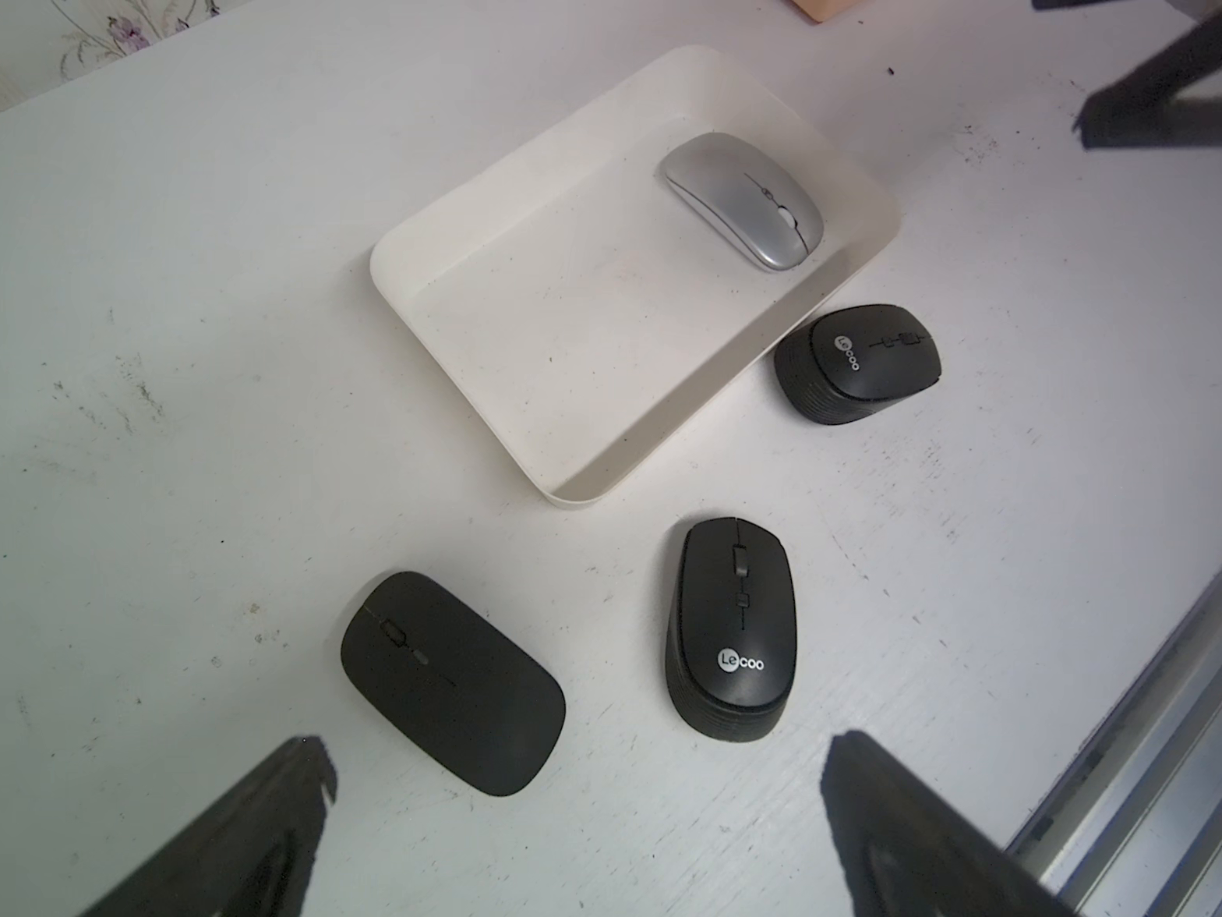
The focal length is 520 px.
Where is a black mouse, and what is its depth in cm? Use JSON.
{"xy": [461, 690], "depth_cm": 23.9}
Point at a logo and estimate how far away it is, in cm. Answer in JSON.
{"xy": [732, 660], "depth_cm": 23.7}
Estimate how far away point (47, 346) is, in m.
0.31
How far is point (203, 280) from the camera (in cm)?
32.9
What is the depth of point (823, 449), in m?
0.30
